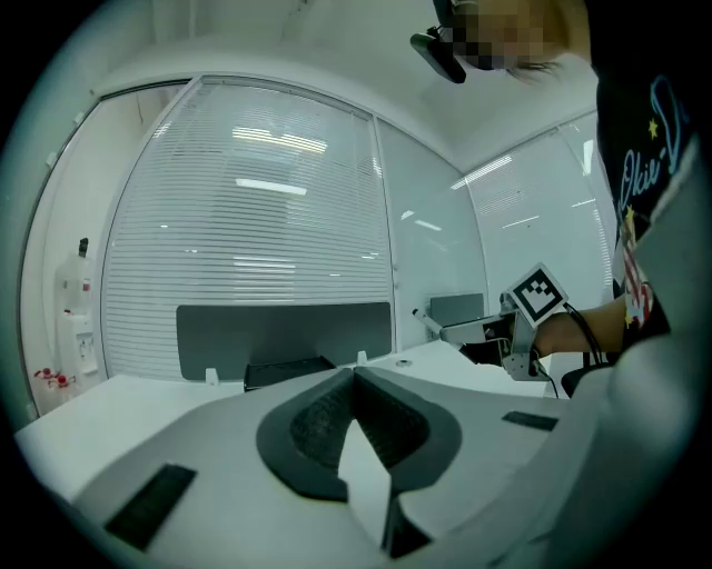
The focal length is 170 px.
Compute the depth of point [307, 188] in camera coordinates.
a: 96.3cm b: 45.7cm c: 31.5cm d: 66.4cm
d
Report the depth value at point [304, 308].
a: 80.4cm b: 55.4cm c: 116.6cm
b
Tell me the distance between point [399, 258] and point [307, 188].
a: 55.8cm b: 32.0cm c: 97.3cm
a
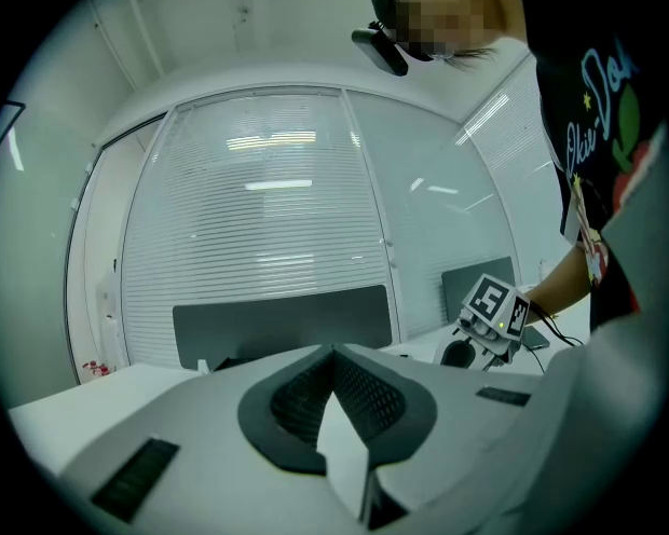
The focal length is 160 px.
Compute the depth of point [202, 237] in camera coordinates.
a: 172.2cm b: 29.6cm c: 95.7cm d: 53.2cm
d
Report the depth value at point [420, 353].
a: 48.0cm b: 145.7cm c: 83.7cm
a
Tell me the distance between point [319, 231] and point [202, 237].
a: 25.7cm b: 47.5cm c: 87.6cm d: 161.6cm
b
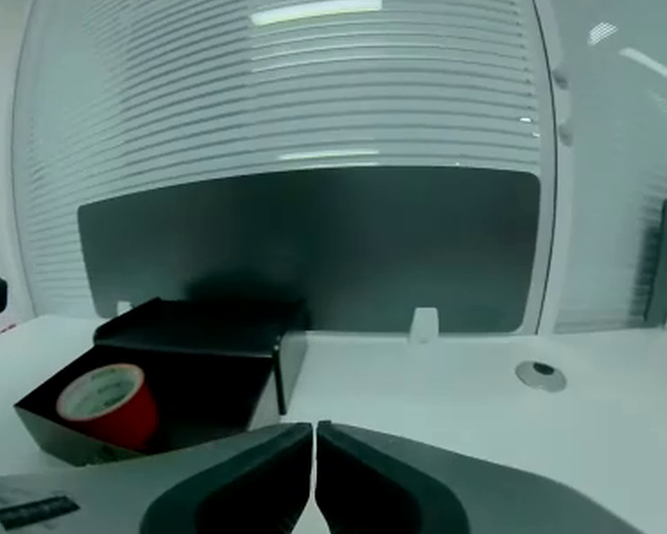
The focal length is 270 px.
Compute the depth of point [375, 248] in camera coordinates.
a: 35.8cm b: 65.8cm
a
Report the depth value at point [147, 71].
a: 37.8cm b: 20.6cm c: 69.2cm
a
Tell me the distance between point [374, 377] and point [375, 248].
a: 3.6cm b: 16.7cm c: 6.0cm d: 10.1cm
b
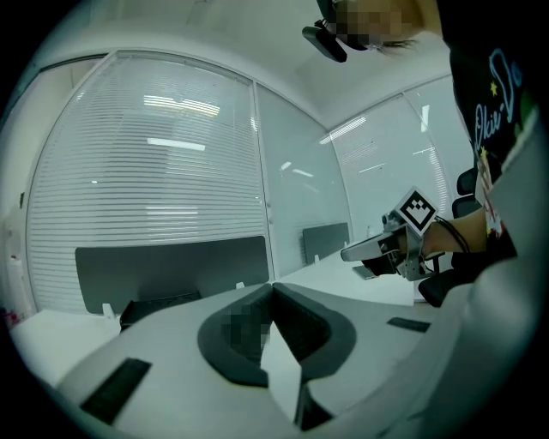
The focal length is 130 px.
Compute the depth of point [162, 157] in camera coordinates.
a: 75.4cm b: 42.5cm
b
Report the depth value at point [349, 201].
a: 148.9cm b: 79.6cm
a
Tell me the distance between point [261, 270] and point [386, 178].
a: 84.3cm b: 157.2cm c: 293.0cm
b
